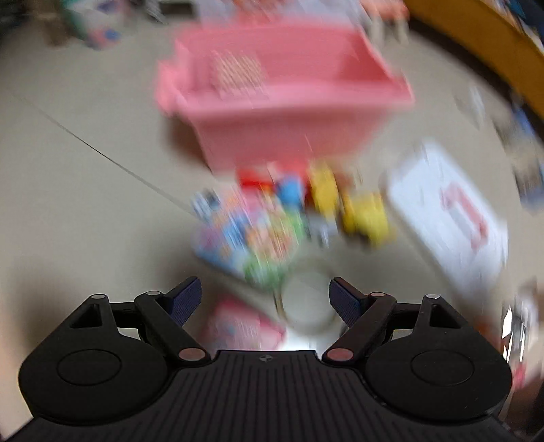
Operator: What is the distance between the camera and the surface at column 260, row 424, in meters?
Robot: 0.039
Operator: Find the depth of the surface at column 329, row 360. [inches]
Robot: 2.4
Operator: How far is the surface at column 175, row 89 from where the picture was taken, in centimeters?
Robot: 20.9
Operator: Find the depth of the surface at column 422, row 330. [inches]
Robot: 2.5
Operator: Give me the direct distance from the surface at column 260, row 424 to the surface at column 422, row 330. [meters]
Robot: 0.058
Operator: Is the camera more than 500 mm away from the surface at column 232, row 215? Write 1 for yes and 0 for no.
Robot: 0
